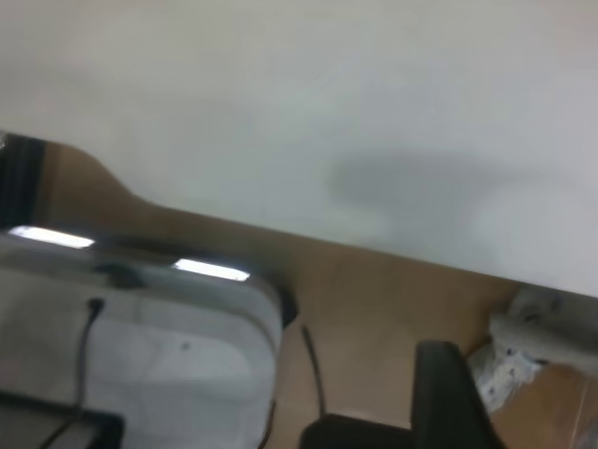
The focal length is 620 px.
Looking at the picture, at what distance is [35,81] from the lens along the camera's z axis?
1.237 feet

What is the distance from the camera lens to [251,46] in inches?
14.72

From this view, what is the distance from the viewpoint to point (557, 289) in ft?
1.276

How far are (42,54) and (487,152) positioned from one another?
0.276m

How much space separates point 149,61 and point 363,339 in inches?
9.59

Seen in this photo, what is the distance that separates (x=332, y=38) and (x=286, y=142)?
0.068 m

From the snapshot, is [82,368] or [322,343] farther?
[322,343]

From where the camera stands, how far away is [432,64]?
37.4 cm

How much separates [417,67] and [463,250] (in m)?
0.115

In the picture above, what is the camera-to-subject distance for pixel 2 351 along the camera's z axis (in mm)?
406

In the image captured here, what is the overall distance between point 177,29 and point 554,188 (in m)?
0.247

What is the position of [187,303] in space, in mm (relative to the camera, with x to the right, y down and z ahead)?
(-72, 51, 399)

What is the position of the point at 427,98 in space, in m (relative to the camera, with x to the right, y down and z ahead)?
(0.078, -0.076, 0.376)

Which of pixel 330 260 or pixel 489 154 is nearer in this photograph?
pixel 489 154

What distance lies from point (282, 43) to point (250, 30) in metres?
0.021

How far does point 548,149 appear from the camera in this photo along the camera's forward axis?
37.8cm

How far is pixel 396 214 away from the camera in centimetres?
38.2

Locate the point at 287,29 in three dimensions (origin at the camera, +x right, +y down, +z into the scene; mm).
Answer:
(-7, -117, 373)

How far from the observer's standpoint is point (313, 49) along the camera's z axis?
1.227 ft

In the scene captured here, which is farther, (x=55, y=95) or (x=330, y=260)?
(x=330, y=260)

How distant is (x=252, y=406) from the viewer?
40.8 centimetres
